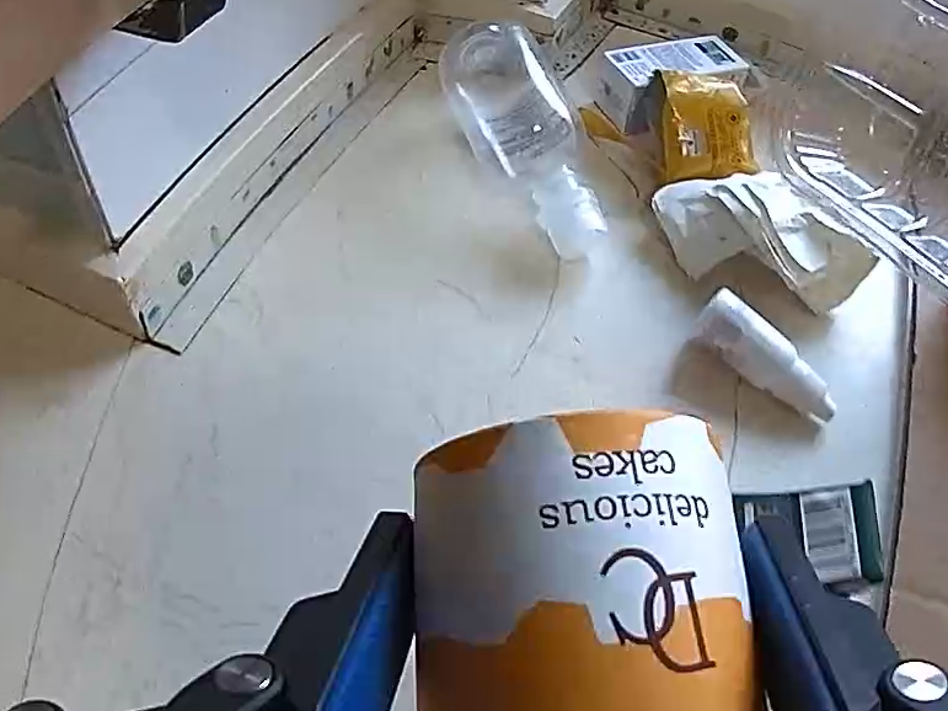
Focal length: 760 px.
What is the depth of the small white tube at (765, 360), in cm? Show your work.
Physical span ≈ 7.5 cm
Opposite edges: (704, 307), (833, 418)
Span in pixels = √((833 - 704)² + (418 - 307)²) = 170 px
Distance from the camera = focal length × physical span / span in pixels = 760 × 7.5 / 170 = 33.5 cm
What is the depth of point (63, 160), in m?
0.23
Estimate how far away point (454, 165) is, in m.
0.38
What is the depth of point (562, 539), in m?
0.09
